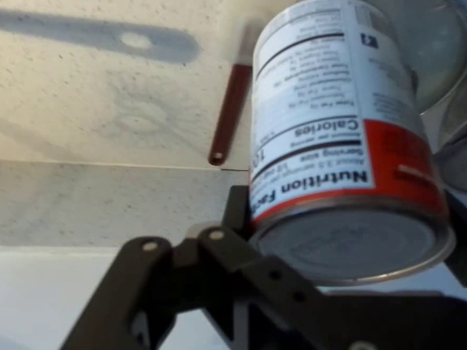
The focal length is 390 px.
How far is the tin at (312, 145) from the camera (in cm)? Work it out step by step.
True size ≈ 6.6 cm
Edges: (250, 158), (422, 123)
Size in pixels = √((422 - 250)² + (158 - 123)²) = 176 px
Distance from the camera = focal length · true size / size in pixels = 390 · 6.6 / 176 = 14.6 cm
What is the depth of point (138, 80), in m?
0.34
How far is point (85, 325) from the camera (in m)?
0.08
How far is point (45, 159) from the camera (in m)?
0.45
